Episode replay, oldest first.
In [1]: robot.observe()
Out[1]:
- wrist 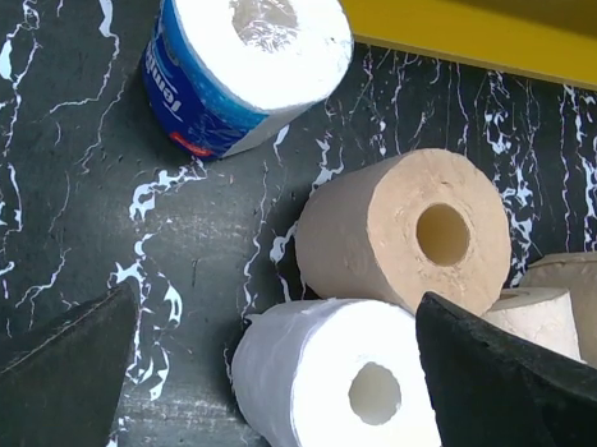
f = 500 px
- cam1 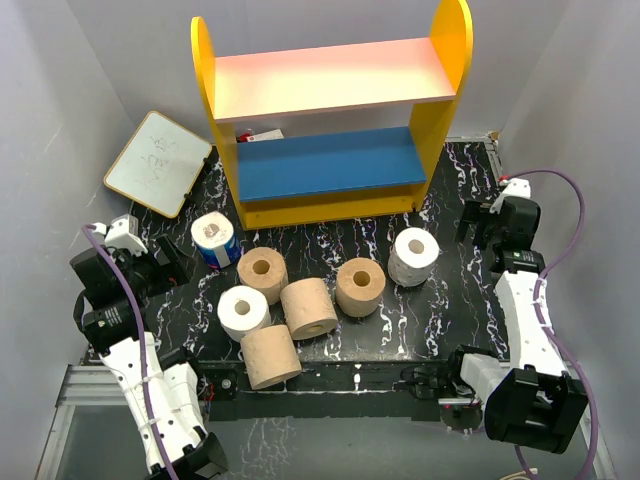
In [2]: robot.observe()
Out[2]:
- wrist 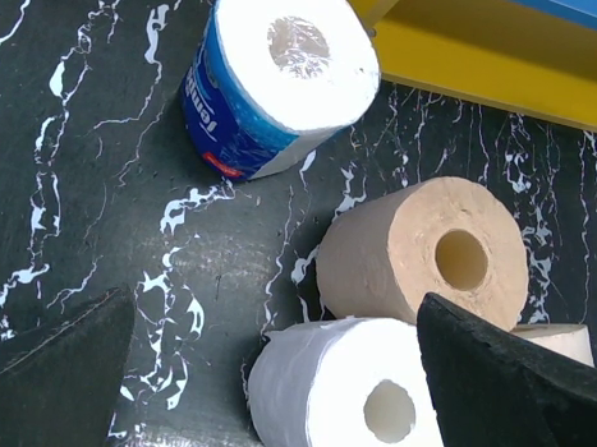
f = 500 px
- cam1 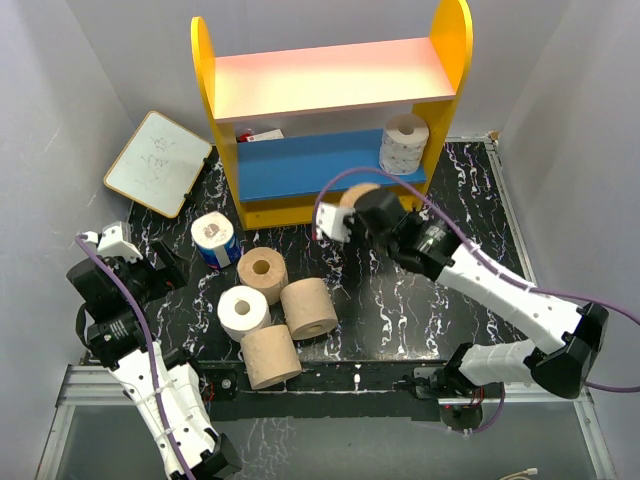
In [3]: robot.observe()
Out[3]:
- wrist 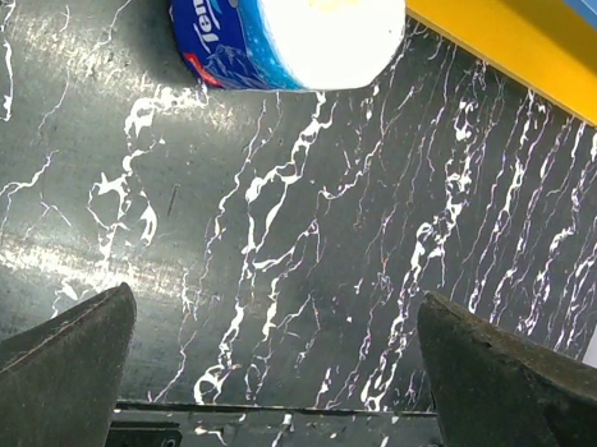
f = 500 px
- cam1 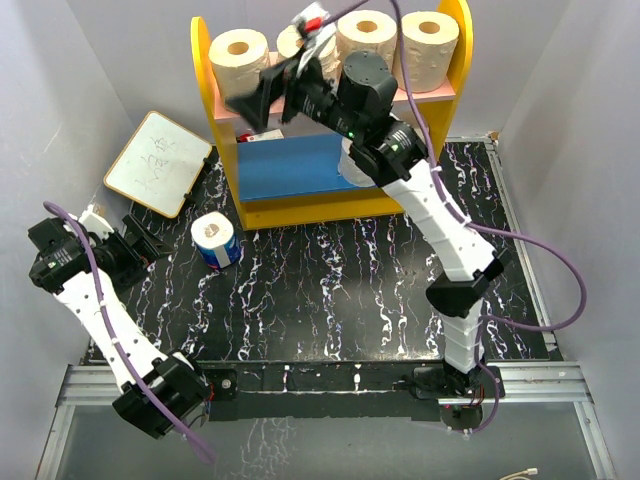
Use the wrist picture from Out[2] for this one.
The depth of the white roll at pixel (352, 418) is 0.28 metres.
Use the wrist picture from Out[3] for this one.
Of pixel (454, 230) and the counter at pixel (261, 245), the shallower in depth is the counter at pixel (261, 245).
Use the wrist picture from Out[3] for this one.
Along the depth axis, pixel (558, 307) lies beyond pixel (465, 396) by 0.65 metres.
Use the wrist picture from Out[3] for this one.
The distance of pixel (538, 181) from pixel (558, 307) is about 0.23 metres.
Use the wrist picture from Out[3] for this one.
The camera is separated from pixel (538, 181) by 0.65 metres.
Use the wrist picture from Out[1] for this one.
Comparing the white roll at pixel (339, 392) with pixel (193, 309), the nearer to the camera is the white roll at pixel (339, 392).
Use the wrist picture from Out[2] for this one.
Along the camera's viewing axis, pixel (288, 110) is 0.29 metres out.
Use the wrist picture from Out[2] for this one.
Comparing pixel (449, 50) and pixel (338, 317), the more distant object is pixel (449, 50).
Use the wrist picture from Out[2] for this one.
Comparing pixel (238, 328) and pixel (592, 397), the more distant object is pixel (238, 328).
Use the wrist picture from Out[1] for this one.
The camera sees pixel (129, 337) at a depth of 0.14 metres.
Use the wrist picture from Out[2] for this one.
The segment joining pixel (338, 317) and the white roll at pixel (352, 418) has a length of 0.11 metres.
